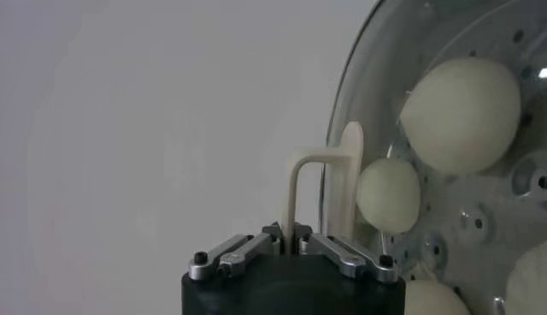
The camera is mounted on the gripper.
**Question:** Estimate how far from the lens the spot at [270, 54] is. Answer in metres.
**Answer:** 0.461 metres

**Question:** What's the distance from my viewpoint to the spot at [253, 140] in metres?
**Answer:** 0.486 metres

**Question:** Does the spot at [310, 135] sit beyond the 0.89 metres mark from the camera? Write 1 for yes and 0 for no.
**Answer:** 0

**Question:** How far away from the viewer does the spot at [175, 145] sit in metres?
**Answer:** 0.478 metres

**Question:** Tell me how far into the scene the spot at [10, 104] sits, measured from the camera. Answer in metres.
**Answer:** 0.448 metres

